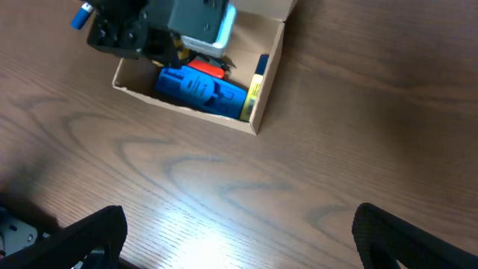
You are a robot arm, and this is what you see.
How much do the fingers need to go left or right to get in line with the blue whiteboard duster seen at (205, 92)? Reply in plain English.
Roughly 50 mm to the left.
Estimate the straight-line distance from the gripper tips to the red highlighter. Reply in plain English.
The fingertips are 322 mm from the red highlighter.
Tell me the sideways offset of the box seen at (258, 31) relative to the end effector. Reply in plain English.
About 27 mm to the right, I think.
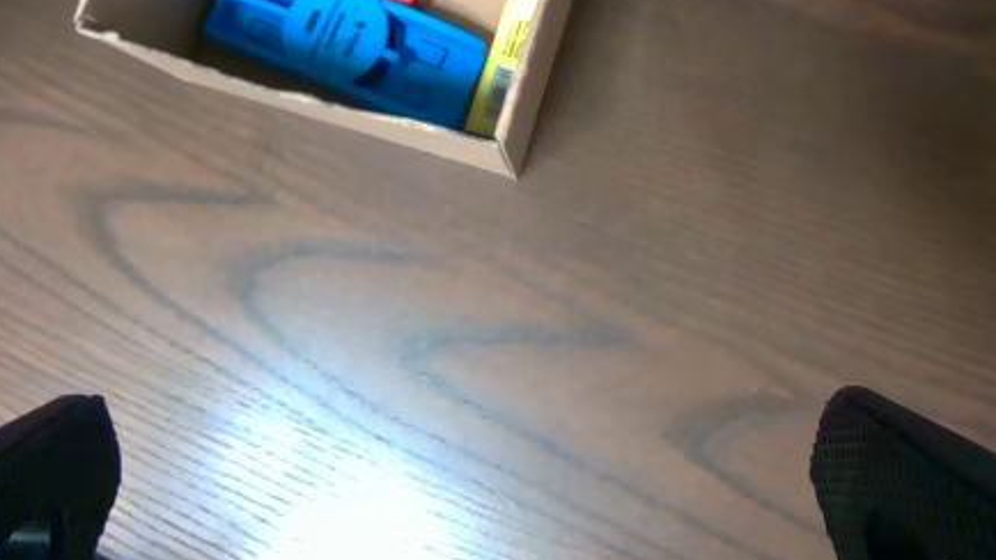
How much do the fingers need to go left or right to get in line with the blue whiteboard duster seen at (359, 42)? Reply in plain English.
Roughly 50 mm to the left.
